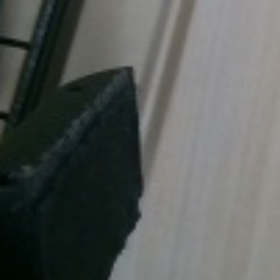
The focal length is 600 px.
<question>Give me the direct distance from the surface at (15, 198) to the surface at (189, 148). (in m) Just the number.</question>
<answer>0.112</answer>
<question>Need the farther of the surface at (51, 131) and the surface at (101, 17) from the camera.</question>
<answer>surface at (101, 17)</answer>
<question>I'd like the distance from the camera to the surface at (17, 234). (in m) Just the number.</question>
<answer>0.071</answer>
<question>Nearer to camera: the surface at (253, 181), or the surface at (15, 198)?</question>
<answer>surface at (15, 198)</answer>
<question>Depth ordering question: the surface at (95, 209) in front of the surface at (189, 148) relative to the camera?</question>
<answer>yep</answer>
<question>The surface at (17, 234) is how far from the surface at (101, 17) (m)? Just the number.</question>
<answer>0.131</answer>
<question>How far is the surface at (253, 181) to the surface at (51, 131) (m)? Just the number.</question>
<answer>0.102</answer>
